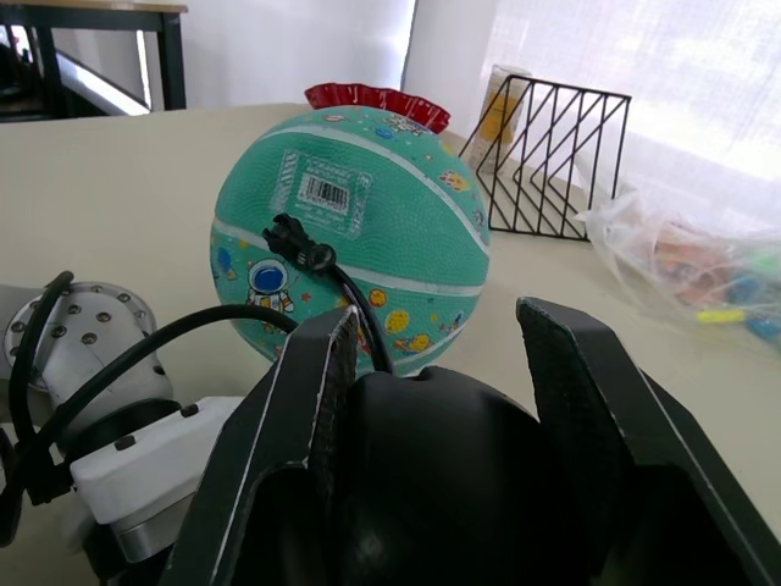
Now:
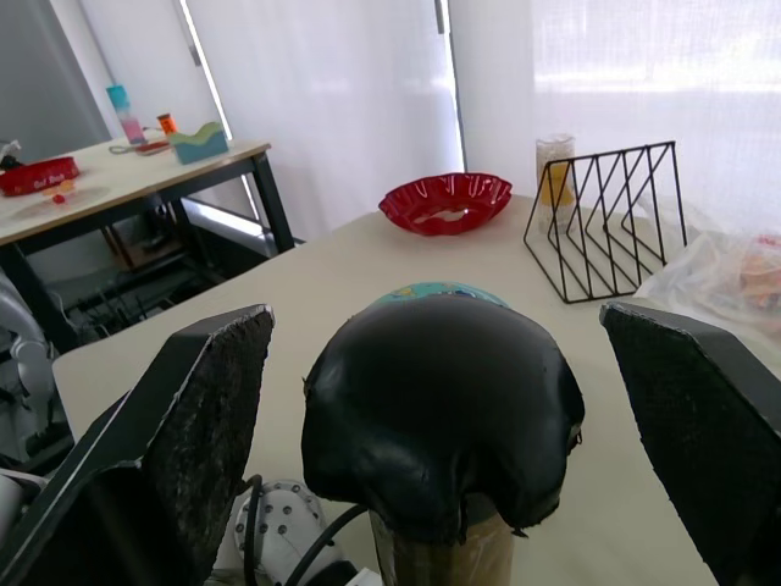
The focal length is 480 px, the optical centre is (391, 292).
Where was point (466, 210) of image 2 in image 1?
hidden
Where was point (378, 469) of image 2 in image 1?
on the gripper
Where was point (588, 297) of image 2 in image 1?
[510, 229]
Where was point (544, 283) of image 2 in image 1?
hidden
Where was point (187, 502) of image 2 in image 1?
on the gripper
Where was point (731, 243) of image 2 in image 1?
[648, 216]
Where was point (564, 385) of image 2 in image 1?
on the gripper
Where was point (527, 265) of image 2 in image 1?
hidden
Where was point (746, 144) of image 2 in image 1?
[675, 135]
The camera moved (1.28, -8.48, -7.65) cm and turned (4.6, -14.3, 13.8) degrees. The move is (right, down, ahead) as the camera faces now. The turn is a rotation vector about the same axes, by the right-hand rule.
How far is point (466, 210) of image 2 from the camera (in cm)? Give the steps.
Same point in image 1: hidden, so can't triangulate
Depth ≈ 91.3 cm
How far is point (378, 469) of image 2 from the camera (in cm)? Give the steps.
Same point in image 1: it moves with the camera, so can't triangulate
Depth ≈ 6.6 cm
